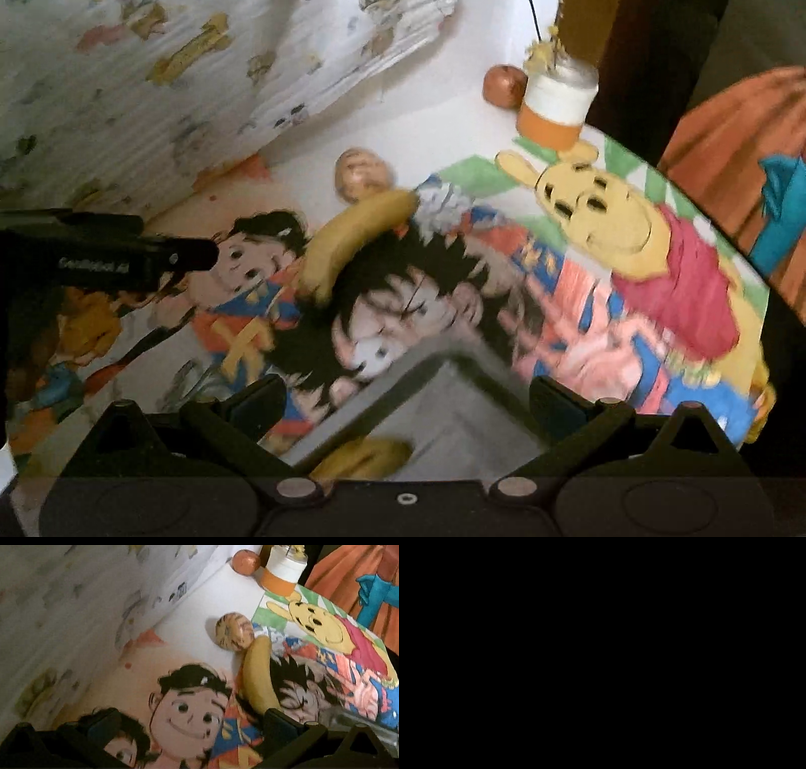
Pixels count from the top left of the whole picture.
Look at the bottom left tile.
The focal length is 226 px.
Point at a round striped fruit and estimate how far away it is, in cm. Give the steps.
Pixel: (234, 632)
Opposite edges: (234, 612), (234, 651)
Span in pixels = 651 - 612 = 39 px
Physical span ~ 5.2 cm
Depth = focal length * physical span / span in pixels = 226 * 5.2 / 39 = 30.1 cm
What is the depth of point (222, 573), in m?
0.47
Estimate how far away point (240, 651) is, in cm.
29.4
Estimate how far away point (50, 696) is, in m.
0.13
